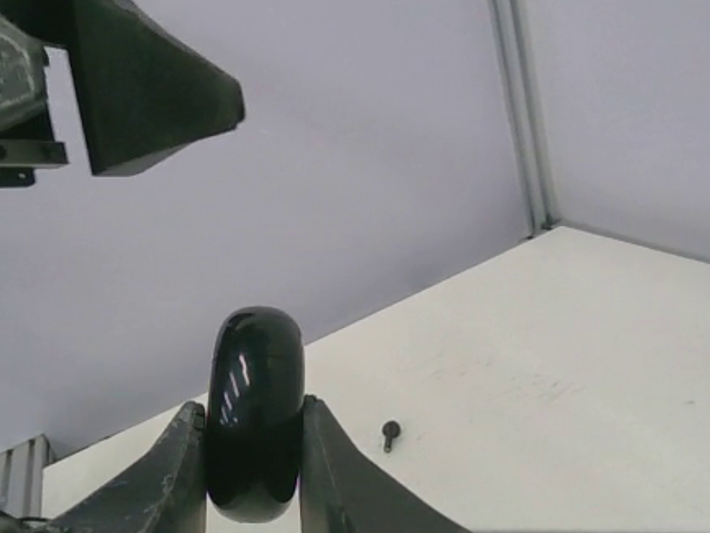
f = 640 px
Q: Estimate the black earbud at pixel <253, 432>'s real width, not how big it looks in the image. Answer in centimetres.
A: 1.9 centimetres.
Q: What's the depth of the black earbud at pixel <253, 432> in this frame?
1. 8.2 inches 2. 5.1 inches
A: 2.
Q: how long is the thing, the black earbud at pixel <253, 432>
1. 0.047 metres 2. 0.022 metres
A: 1.
